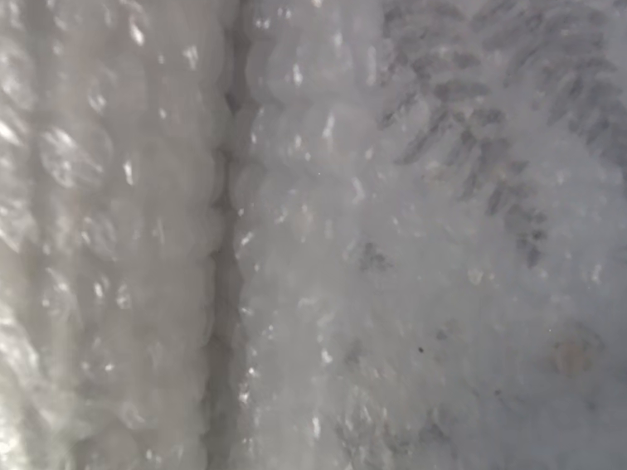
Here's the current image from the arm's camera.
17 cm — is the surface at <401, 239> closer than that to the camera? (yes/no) Yes.
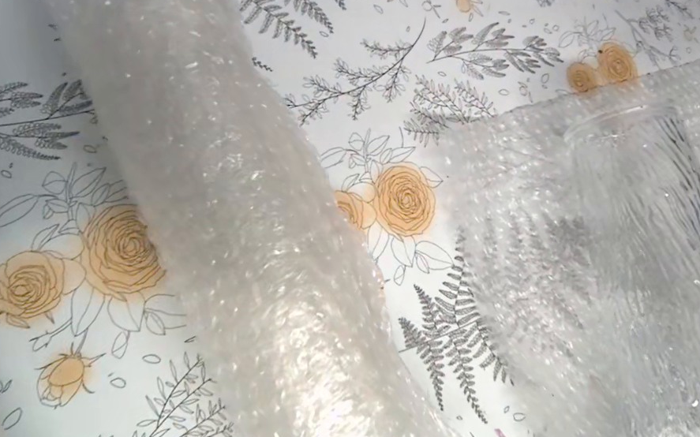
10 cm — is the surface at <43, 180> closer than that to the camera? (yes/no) No.
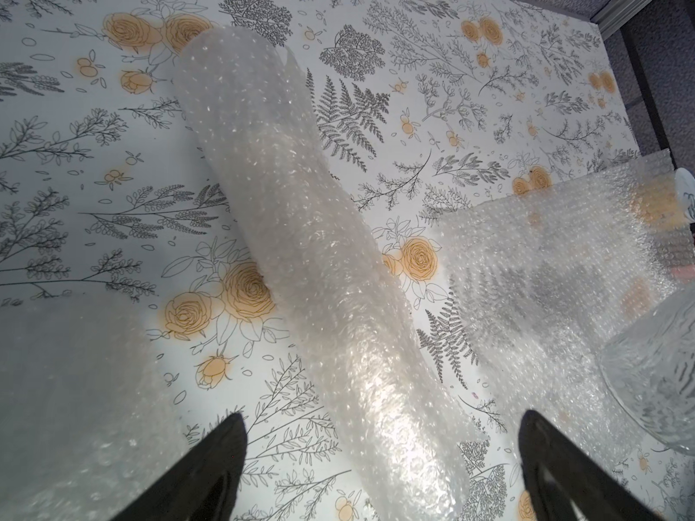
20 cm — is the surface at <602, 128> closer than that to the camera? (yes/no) No.
